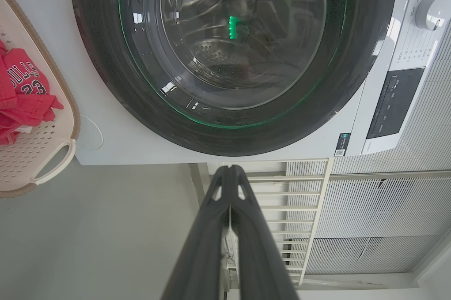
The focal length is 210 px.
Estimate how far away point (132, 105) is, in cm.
39.8
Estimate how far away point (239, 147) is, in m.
0.453
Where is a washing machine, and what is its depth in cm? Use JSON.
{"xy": [255, 71], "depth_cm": 42.6}
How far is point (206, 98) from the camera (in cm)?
45.0
